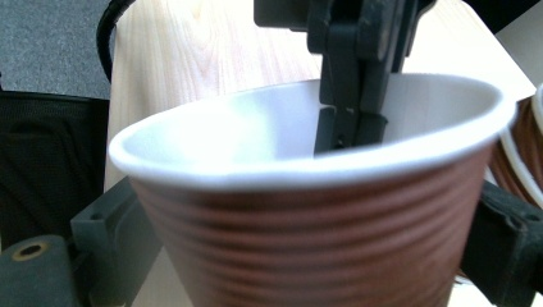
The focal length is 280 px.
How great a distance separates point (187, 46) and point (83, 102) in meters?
0.18

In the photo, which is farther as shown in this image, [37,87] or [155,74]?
[37,87]

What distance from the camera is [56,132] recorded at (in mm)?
304

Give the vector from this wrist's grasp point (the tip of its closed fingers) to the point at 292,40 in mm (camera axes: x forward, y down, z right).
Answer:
(194, -134, 16)

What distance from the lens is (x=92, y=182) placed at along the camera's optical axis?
0.977 ft

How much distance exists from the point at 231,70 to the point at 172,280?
0.588 feet

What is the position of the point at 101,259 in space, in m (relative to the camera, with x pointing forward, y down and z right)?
(0.066, 0.025, -0.040)

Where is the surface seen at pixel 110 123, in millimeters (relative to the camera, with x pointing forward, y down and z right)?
(198, -22, -114)

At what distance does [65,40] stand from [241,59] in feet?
3.56

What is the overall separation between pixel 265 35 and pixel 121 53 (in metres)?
0.14

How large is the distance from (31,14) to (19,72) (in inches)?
10.86

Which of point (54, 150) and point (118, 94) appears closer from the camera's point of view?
point (118, 94)

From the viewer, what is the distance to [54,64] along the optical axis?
3.125 feet

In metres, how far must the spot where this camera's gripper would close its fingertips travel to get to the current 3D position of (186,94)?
0.15

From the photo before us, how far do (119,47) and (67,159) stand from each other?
147 mm

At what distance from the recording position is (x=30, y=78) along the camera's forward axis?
90.6 centimetres

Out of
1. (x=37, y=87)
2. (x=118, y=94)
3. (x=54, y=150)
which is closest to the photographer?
(x=118, y=94)

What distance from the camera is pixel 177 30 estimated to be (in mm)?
262

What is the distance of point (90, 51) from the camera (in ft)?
3.33

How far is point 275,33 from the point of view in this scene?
0.993 ft

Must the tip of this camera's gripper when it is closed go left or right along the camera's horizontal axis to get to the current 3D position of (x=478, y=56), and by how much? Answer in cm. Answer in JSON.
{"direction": "right", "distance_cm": 31.7}

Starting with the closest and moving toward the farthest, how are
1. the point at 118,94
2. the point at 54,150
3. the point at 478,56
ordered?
the point at 118,94 → the point at 54,150 → the point at 478,56

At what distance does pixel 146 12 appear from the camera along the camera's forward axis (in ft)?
0.86

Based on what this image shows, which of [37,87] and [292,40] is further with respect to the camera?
[37,87]

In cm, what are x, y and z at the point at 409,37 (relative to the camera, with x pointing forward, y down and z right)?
(10.6, -4.5, 5.3)

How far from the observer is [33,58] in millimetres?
942
